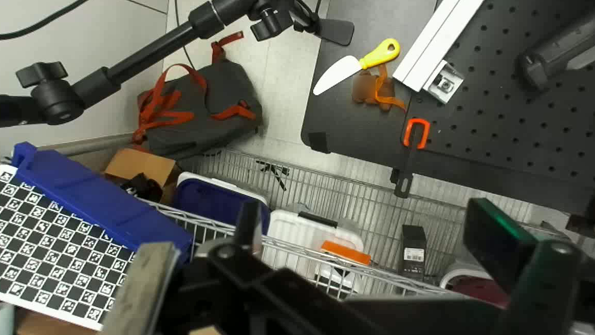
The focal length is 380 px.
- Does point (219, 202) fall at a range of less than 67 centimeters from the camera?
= No.
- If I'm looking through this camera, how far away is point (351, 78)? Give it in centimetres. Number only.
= 54.3
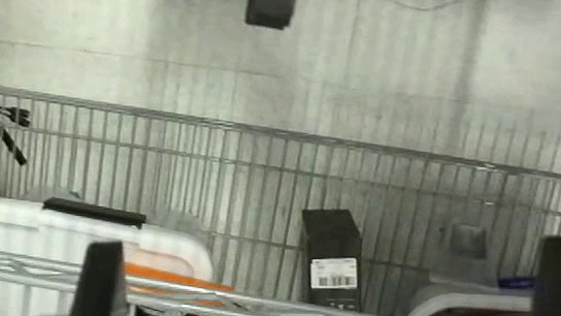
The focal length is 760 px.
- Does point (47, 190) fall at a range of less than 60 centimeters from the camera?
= No.
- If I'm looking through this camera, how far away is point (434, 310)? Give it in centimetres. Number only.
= 92.7
